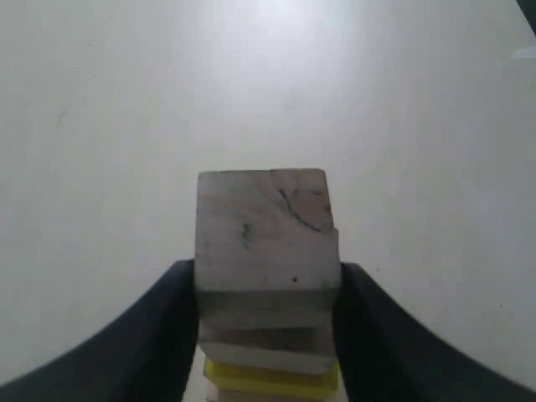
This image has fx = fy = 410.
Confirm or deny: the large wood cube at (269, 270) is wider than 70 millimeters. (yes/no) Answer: No
